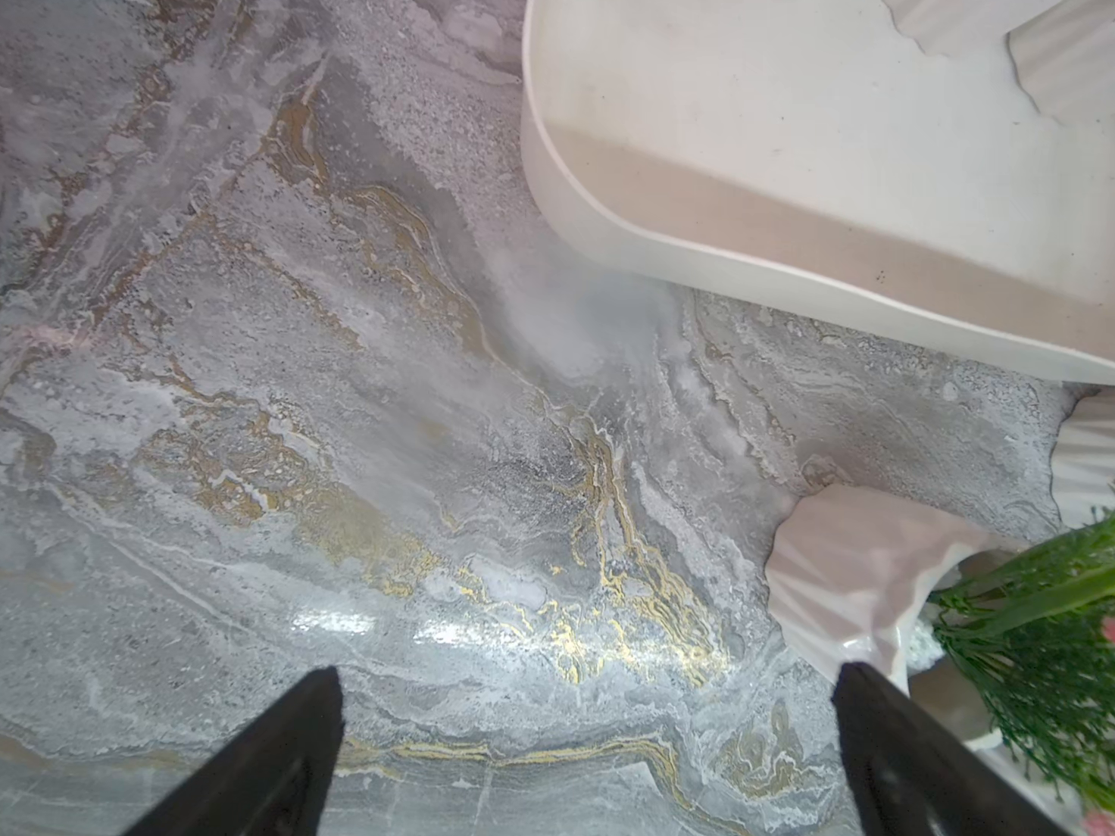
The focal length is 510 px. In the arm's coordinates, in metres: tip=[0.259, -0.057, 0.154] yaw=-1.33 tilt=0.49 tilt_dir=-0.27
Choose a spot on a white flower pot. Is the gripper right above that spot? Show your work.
White flower pot: at (957, 0)
Where the gripper would land: (512, 505)
Gap right in the picture ≈ 0.208 m
Gap up in the picture ≈ 0.221 m
Picture right, in the arm's axes = (cos(yaw), sin(yaw)) = (cos(-1.33), sin(-1.33)) = (0.238, -0.971)
Picture up, in the arm's axes = (-sin(yaw), cos(yaw)) = (0.971, 0.238)
Move = gap right × picture right + gap up × picture up = 0.208 × (0.238, -0.971) + 0.221 × (0.971, 0.238) = (0.264, -0.149) m
Goal = tip + move = (0.259, -0.057) + (0.264, -0.149) = (0.523, -0.206) m
Distance to move = √(0.264² + (-0.149)²) = 0.303 m
Lined up (within 0.02 m)? 0.303 ≥ 0.02, so no
